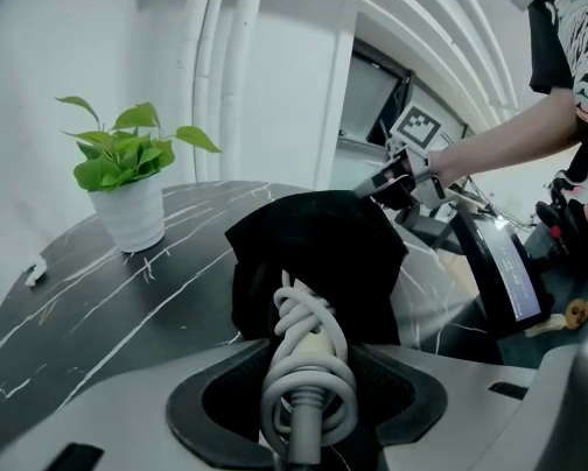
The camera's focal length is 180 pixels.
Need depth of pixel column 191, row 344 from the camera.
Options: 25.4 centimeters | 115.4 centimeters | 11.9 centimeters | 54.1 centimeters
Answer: 11.9 centimeters
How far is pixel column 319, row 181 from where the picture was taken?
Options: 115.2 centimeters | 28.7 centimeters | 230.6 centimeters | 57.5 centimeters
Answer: 115.2 centimeters
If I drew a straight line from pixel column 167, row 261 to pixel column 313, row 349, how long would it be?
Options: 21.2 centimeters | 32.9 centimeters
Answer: 21.2 centimeters
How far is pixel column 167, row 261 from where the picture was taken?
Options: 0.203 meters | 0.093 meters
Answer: 0.203 meters
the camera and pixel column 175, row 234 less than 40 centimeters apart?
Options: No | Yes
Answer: Yes
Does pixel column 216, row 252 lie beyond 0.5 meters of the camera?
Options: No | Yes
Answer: No
